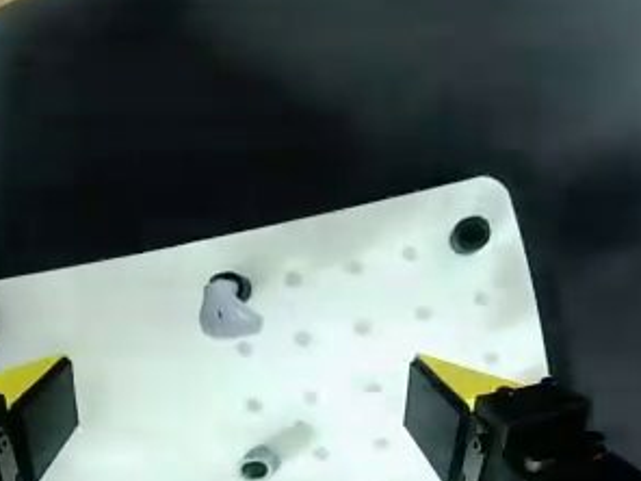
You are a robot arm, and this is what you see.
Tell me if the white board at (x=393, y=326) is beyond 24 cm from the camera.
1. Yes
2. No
2. No
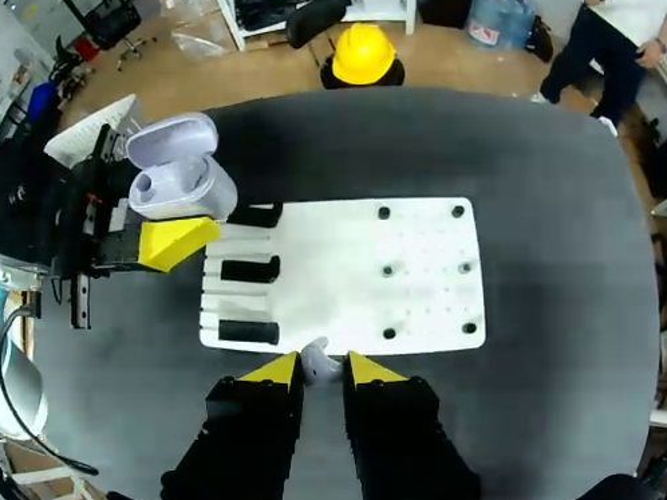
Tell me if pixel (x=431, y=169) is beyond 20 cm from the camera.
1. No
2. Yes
2. Yes
